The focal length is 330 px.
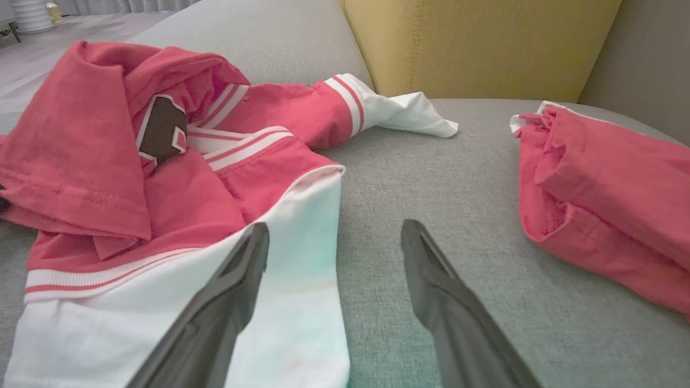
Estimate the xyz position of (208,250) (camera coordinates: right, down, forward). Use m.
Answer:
(-0.061, 0.025, 0.143)

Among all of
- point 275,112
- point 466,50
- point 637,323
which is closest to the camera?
point 637,323

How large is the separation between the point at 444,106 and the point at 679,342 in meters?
0.27

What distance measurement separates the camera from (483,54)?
0.47 metres

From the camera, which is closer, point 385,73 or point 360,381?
point 360,381

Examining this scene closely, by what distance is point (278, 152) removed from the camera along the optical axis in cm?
20.4

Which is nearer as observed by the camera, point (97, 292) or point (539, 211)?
point (97, 292)

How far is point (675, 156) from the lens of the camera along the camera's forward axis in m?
0.22

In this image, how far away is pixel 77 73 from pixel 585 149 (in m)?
0.27

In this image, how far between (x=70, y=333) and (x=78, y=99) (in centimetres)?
11.2

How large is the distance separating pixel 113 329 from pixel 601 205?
22.7 cm

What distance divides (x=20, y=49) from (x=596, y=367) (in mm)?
3148

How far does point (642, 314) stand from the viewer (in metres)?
0.15

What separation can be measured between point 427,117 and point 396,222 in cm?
12.1

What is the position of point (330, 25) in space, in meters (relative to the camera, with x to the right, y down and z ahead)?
(-0.035, -0.403, 0.796)

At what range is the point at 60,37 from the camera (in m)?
2.30

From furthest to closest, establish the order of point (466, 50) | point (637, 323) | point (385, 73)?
point (385, 73)
point (466, 50)
point (637, 323)

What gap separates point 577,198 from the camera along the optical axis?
15.9 centimetres

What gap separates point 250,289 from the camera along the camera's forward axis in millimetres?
84

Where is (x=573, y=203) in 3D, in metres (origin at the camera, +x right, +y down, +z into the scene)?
(0.110, 0.005, 0.161)

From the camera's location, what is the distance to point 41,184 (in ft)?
0.52

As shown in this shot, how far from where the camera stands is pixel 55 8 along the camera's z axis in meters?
2.68

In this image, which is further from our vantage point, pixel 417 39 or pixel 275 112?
pixel 417 39
